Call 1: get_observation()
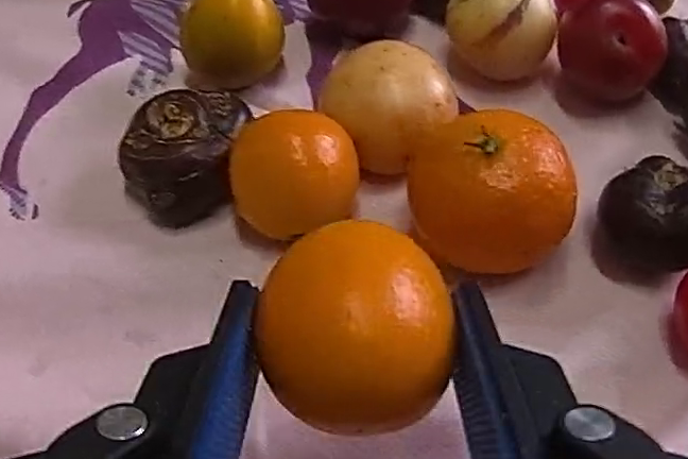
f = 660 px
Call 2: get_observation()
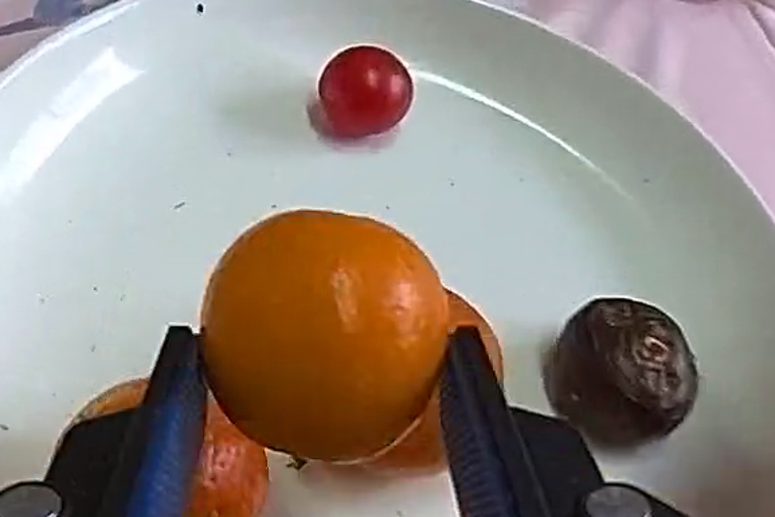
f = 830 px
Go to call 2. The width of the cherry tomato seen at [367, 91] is 0.031 meters.
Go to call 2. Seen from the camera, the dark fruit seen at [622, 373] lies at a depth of 0.201 meters.
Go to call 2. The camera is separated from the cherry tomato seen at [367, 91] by 0.260 meters.
